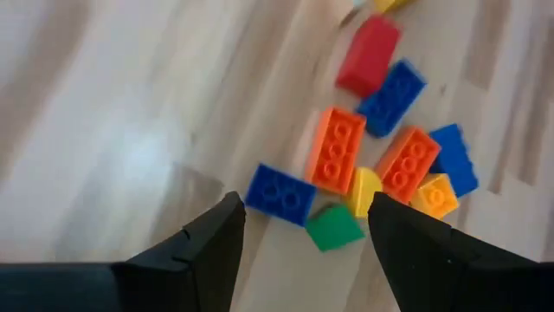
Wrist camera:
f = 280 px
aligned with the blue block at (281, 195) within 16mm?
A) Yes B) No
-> B)
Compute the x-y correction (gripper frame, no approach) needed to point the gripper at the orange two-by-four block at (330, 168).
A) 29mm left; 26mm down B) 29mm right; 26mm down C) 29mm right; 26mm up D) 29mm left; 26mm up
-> B)
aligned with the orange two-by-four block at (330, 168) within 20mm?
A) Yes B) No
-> B)
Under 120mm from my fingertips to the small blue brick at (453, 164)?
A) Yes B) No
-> B)
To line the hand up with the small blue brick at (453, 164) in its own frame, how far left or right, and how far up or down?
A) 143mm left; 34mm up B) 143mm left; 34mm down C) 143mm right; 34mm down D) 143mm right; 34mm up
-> C)
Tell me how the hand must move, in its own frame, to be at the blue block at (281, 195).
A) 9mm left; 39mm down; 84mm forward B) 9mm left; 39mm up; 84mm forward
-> A)
